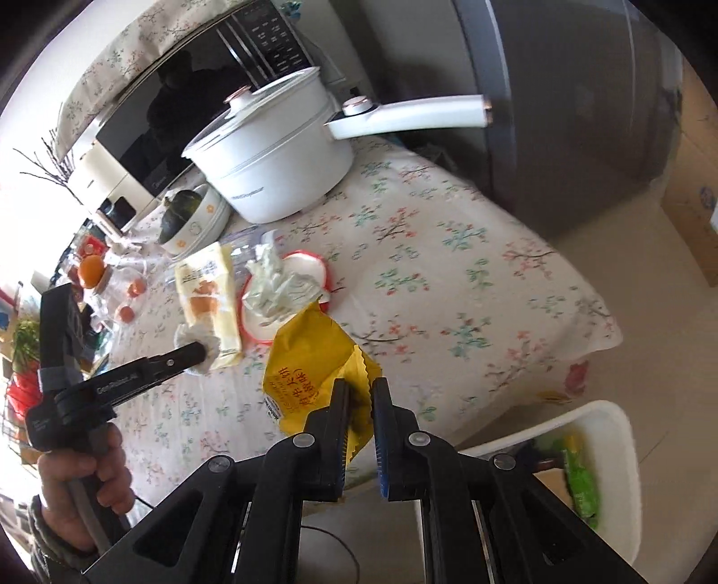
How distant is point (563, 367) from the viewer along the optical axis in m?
0.233

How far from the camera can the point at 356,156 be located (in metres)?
0.412

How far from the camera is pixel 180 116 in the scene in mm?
354

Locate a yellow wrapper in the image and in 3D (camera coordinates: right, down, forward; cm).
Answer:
[310, 364], at (-3.0, 2.9, 15.9)

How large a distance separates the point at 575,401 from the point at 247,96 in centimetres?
62.0

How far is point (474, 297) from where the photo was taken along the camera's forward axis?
0.226 m

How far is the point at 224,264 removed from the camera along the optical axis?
0.296 metres

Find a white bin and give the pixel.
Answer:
(600, 475)

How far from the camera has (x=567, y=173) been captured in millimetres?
350

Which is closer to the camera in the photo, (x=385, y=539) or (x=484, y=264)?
(x=484, y=264)

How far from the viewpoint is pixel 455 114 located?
23.3 cm

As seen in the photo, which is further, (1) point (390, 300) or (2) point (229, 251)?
(2) point (229, 251)

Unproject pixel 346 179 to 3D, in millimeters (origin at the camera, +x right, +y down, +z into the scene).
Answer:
(-22, -208, 386)

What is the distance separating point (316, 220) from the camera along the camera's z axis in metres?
0.361

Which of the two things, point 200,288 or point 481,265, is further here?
point 200,288

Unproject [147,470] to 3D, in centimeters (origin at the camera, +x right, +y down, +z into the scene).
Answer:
(-32.2, 23.3, 27.5)

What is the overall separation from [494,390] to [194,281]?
1.158 ft

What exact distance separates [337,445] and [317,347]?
0.289 feet

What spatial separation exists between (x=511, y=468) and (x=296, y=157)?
36.4cm
